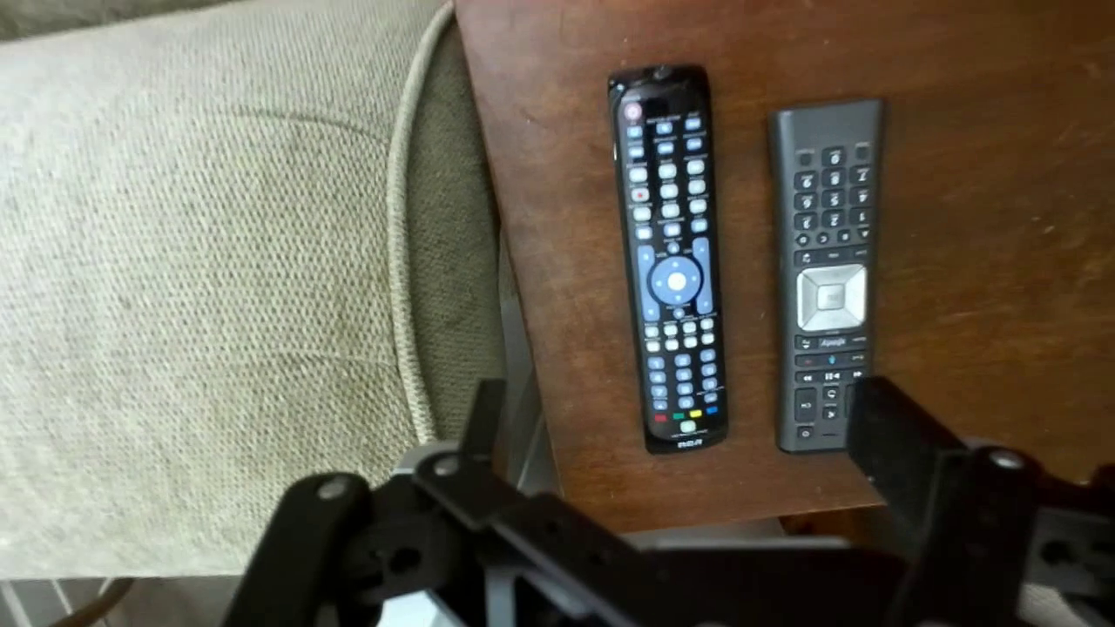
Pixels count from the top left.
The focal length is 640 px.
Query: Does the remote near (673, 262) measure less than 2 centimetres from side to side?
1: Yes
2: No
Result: 2
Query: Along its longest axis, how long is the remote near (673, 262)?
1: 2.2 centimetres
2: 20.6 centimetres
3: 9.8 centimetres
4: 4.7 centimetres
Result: 2
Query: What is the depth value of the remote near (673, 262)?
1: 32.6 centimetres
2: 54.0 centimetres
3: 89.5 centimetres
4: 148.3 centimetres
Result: 1
